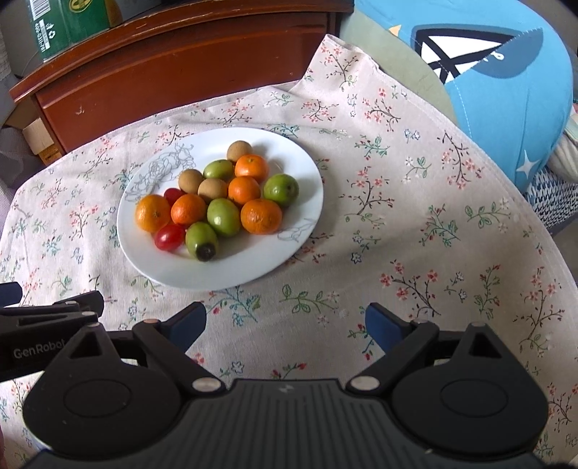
[request] ok so point <281, 150> and point <492, 123>, which one is further away from the camera in this shot
[reply] Point <281, 150>.
[request] Depth reading at the dark wooden cabinet at <173, 68>?
[reply] 28.3 cm.
[request] closer one? the floral tablecloth at <415, 224> / point <160, 133>
[reply] The floral tablecloth at <415, 224>.
[request] Compare the depth of point <231, 360> and point <263, 174>; which is closer to the camera?
[reply] Point <231, 360>.
[request] If I'm looking through this camera, how far away is the white plate at <309, 192>?
[reply] 24.8 cm.
[request] Order point <501, 242> and point <405, 128> by distance to the camera: which is closest?
[reply] Point <501, 242>.
